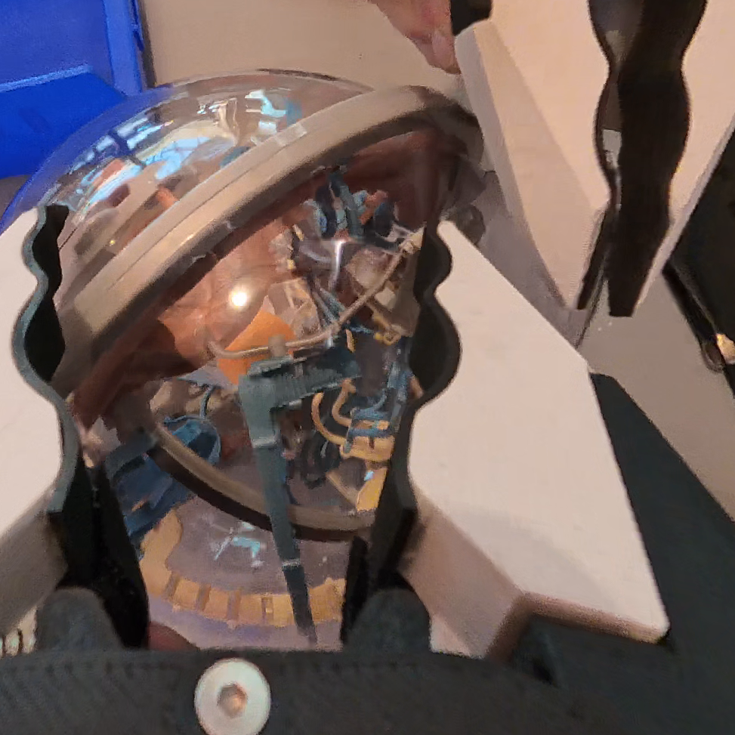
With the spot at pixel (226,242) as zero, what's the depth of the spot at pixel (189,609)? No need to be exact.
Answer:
4 cm
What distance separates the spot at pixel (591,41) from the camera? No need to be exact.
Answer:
12 cm
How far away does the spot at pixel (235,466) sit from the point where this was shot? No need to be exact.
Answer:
14 cm
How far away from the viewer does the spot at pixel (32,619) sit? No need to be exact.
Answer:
7 cm
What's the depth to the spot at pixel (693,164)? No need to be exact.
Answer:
13 cm
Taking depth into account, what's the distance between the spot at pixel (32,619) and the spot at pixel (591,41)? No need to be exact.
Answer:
13 cm
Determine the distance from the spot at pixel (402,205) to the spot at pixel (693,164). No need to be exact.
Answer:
6 cm
